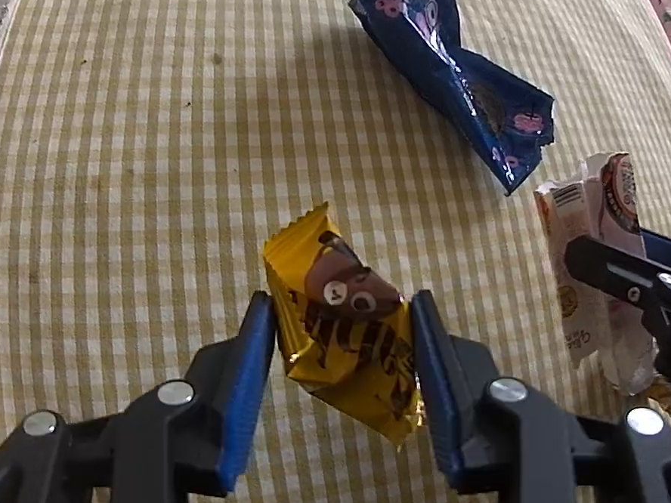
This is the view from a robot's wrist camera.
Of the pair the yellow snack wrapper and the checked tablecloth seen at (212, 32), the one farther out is the checked tablecloth.
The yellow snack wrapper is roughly 37 millimeters across.
